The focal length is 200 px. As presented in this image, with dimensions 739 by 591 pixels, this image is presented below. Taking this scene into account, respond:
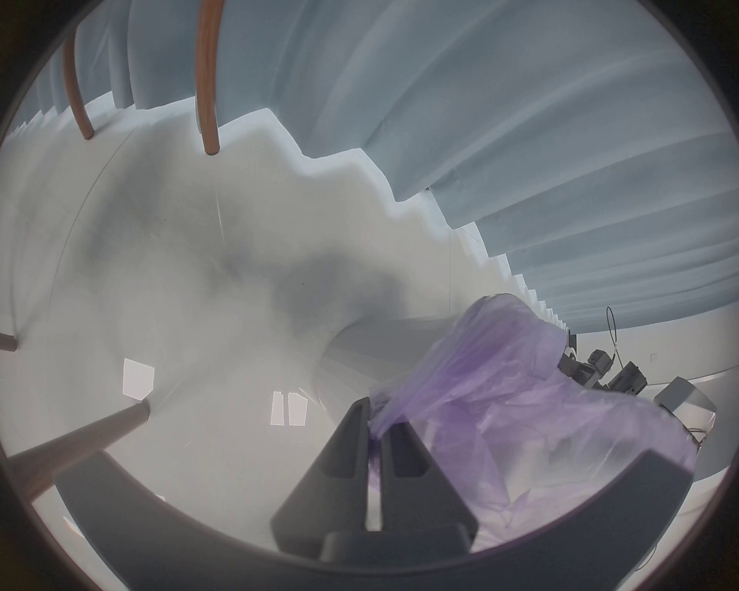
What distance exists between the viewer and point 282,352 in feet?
0.896

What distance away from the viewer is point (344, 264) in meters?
0.343

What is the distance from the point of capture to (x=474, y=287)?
530 millimetres

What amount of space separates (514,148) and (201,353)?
60.4 cm

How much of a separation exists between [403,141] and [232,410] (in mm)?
519

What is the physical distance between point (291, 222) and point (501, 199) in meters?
0.404

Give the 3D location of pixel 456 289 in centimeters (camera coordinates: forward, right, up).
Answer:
(48.1, 22.0, 1.6)

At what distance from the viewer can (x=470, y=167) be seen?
342 mm

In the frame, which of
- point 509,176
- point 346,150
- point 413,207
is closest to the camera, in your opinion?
point 509,176

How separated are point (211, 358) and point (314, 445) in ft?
0.664

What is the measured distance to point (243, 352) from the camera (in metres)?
0.242

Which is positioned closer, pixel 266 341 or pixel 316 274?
pixel 266 341

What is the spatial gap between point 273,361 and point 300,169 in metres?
0.333

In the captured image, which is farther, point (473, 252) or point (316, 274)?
point (473, 252)

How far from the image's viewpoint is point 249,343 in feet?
0.817

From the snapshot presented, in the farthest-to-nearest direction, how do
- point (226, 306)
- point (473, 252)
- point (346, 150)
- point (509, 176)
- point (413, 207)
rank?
point (473, 252) → point (413, 207) → point (346, 150) → point (509, 176) → point (226, 306)

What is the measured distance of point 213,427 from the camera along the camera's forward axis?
0.642 ft

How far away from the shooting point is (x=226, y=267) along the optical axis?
0.808 feet

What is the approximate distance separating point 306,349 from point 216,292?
0.156m

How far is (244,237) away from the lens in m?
0.264

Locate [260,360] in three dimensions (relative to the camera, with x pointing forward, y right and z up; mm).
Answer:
(254, -154, -91)

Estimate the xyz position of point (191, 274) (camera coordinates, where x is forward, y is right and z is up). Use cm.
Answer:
(21.7, -24.5, 3.0)

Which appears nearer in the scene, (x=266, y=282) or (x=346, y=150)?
(x=266, y=282)
